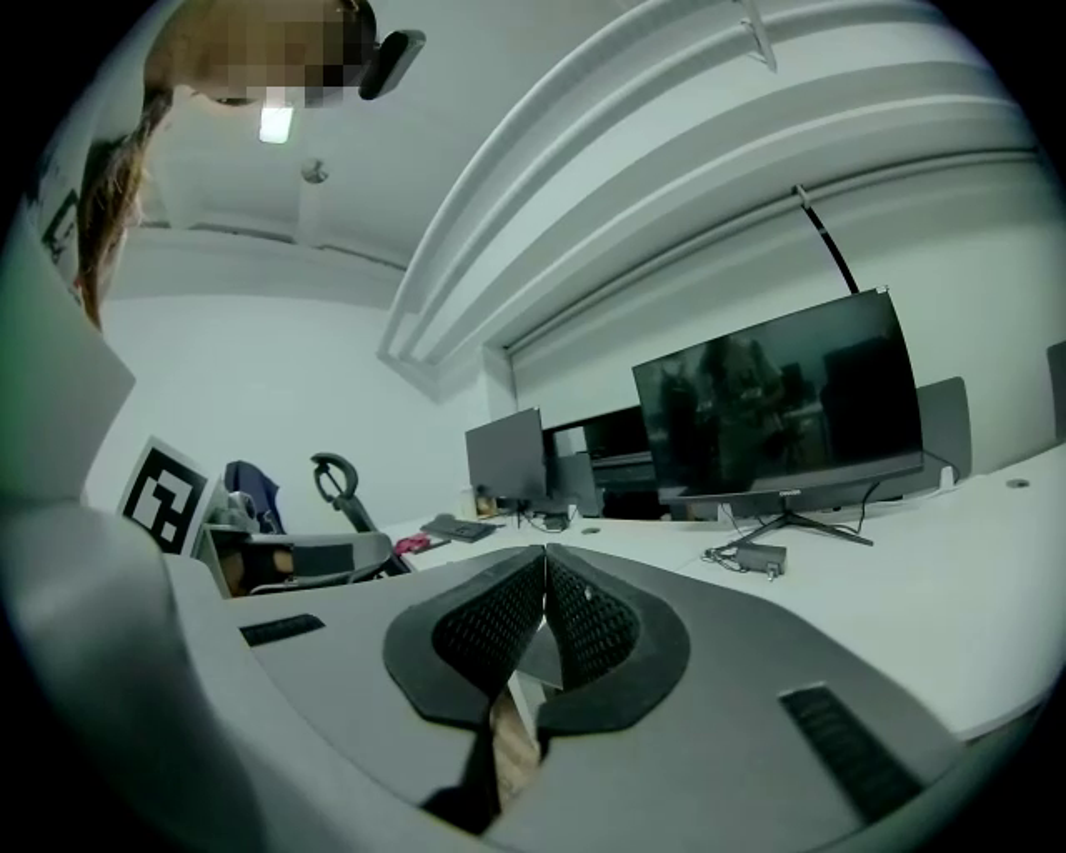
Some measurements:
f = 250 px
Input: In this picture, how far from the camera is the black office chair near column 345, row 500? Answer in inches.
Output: 22.0
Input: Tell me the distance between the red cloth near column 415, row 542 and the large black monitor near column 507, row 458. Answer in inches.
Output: 19.4
